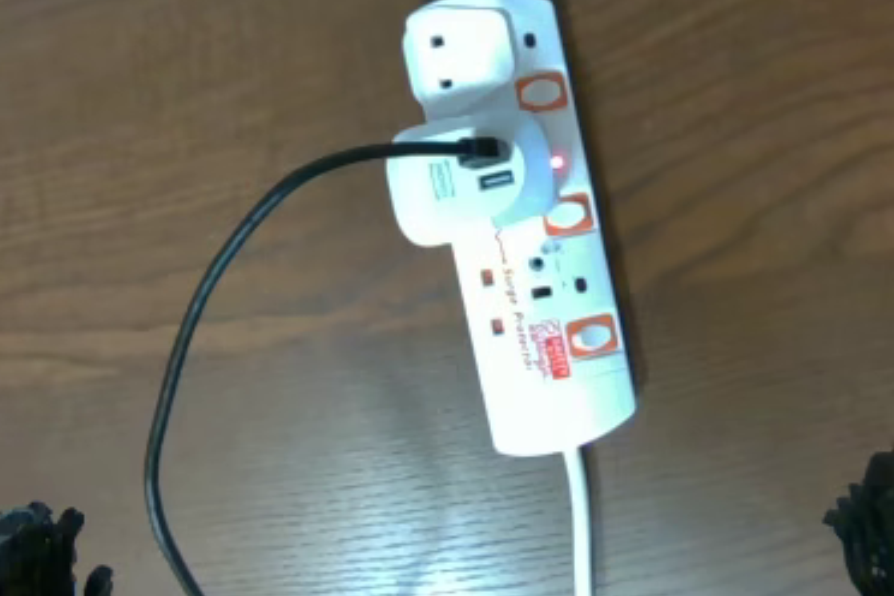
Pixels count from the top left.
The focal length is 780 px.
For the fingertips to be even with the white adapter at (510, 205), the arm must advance 23.0 cm.
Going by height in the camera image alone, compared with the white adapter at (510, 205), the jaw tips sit lower.
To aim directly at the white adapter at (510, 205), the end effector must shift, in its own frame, down.
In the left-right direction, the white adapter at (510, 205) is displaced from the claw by 3.2 cm right.
